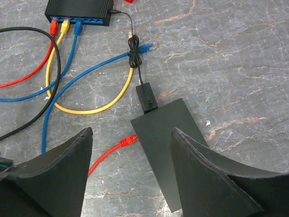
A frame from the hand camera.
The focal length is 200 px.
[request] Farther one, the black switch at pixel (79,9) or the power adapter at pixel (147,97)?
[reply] The black switch
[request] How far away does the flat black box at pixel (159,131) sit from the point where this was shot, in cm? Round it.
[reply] Approx. 33 centimetres
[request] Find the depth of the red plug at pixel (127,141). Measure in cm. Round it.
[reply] Approx. 34 centimetres
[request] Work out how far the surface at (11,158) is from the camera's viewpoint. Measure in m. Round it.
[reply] Approx. 0.35 metres
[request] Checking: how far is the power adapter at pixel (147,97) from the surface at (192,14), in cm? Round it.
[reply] Approx. 23 centimetres
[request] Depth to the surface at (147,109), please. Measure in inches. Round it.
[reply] Approx. 13 inches
